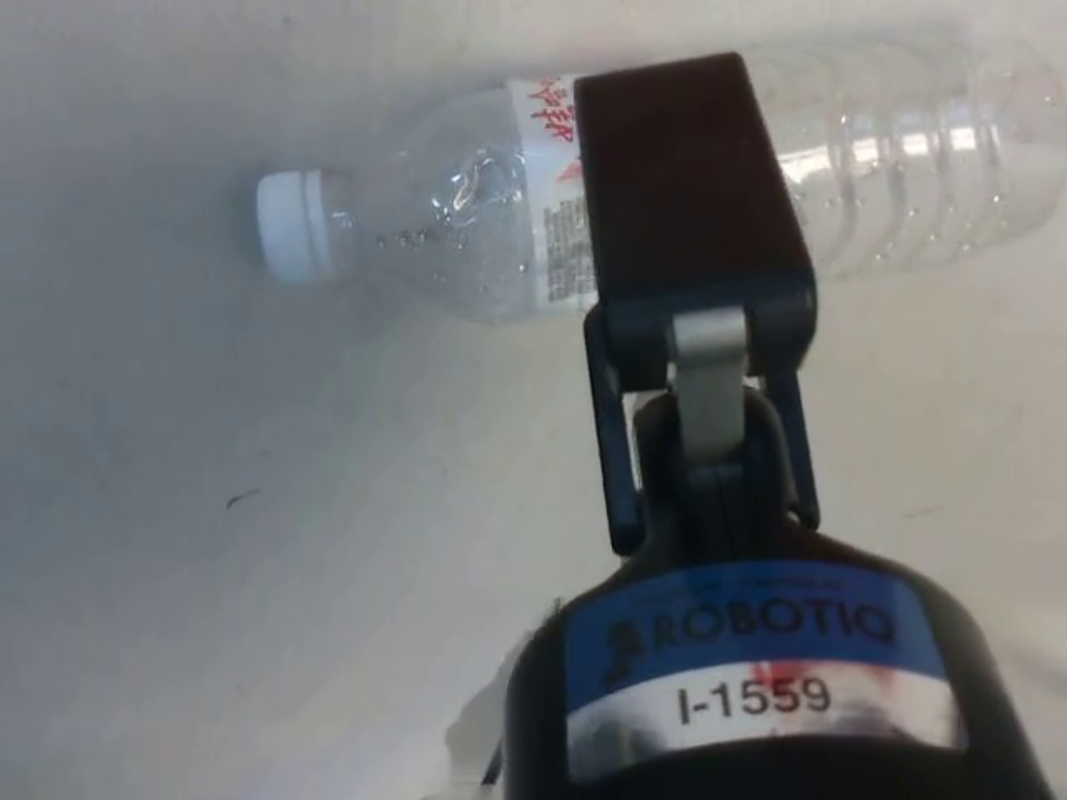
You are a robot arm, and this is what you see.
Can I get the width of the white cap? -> 1.8 centimeters
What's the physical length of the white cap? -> 3.1 centimeters
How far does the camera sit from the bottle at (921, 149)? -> 27.6 centimeters
